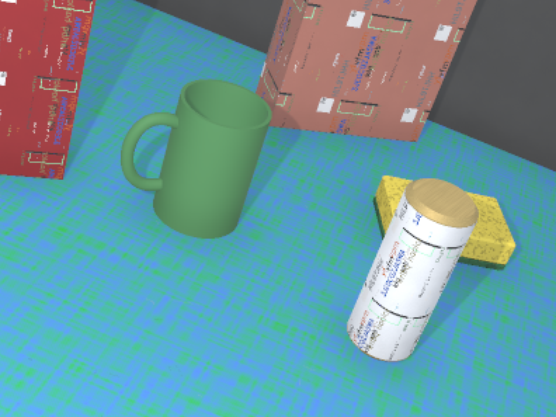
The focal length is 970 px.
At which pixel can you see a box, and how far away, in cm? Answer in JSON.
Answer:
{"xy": [369, 23], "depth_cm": 89.8}

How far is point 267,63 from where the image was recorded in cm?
95.6

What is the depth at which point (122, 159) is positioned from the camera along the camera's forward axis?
0.736 metres

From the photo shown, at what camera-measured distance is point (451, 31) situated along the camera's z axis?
927 millimetres

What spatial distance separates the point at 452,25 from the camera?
0.923 metres

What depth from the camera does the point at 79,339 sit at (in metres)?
0.640

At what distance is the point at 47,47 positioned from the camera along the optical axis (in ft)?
2.308

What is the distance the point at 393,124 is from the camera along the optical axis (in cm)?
97.8

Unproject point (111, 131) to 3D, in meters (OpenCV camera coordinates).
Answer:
(-0.146, -0.068, 0.856)

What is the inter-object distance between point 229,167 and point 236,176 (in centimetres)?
1.2

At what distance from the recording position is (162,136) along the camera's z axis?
871 millimetres

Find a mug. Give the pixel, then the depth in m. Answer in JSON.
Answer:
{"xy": [204, 156], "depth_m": 0.723}

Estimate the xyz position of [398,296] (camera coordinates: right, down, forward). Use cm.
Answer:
(8.3, 6.1, 66.9)
